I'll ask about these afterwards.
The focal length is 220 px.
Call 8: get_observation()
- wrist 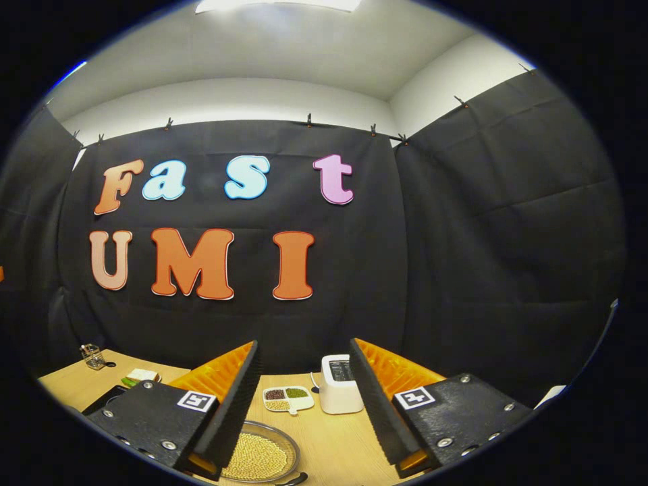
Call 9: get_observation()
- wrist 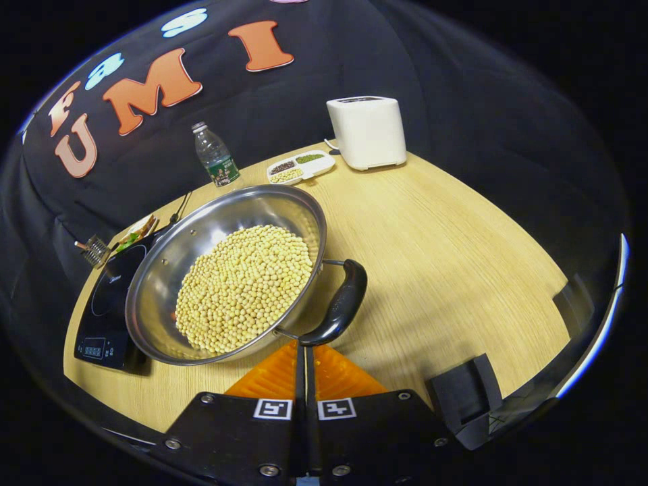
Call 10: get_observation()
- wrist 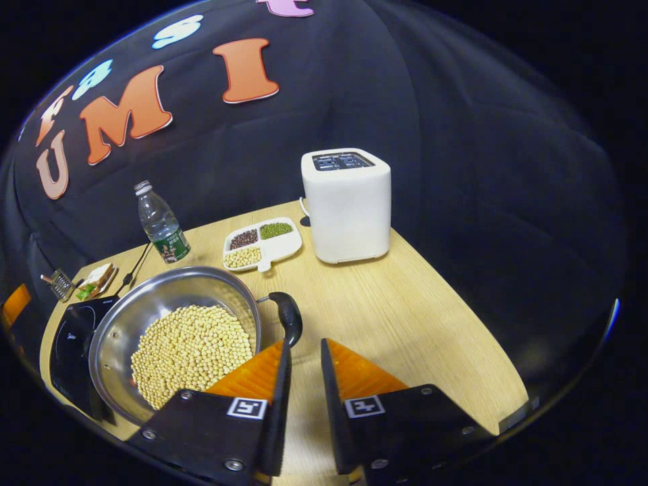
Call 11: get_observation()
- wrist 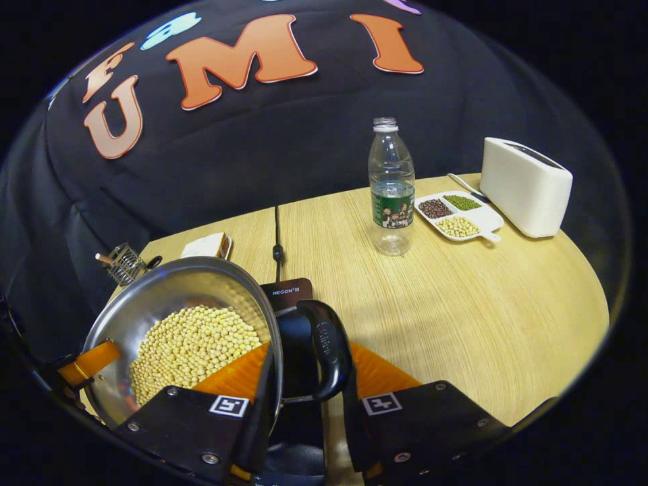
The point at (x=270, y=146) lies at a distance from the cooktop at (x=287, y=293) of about 45.2cm.
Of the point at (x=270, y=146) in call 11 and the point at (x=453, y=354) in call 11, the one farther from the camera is the point at (x=270, y=146) in call 11.
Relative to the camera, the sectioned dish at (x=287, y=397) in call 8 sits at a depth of 50.4cm.
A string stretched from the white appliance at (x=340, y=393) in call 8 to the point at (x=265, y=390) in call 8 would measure 28.7cm.
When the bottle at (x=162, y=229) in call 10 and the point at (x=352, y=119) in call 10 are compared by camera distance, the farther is the point at (x=352, y=119) in call 10.
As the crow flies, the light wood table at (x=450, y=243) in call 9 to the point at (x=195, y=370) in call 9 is 32.7cm.
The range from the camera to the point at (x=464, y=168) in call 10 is 51.4cm.
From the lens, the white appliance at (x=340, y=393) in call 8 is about 42.3cm away.
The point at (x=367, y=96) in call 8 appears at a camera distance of 243.4cm.
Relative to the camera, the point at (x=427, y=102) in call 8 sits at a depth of 177.7cm.
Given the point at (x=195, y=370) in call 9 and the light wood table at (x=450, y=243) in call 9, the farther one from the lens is the light wood table at (x=450, y=243) in call 9.
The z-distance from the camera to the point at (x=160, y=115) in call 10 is 37.7cm.
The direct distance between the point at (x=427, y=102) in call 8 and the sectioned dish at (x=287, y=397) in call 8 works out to 302.9cm.
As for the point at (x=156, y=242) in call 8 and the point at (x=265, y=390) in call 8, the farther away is the point at (x=156, y=242) in call 8.
